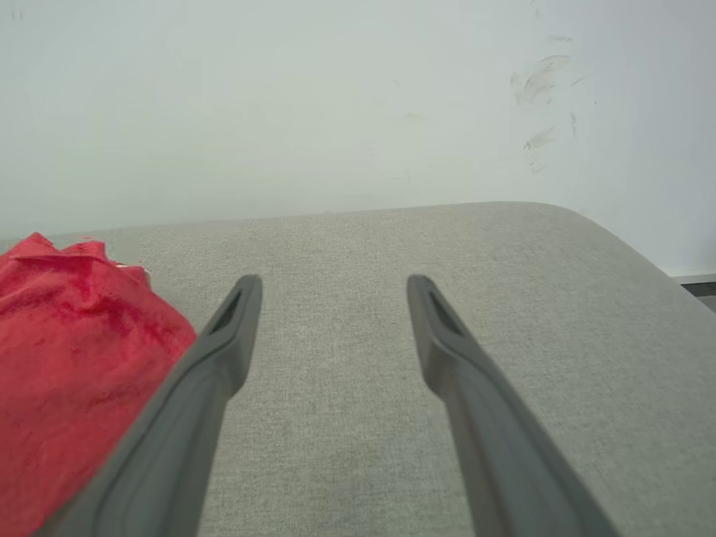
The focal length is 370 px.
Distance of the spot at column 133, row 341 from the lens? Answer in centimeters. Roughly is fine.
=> Maybe 18 centimeters.
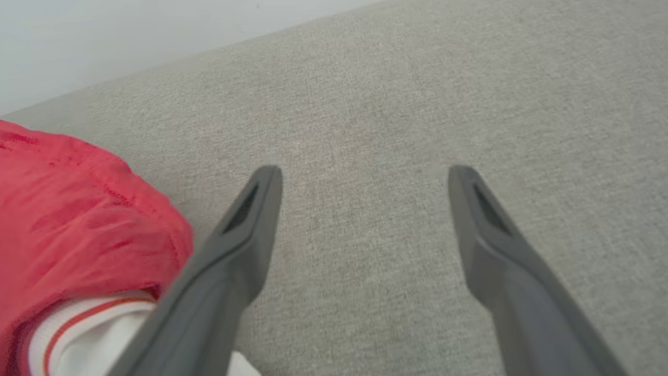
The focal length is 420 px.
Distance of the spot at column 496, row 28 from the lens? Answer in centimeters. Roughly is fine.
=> Maybe 30 centimeters.
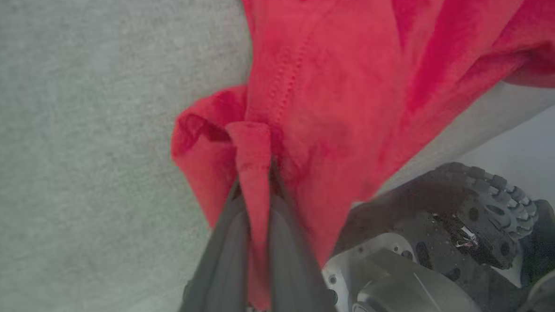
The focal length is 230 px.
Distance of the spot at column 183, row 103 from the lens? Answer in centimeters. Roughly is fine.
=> Maybe 11 centimeters.
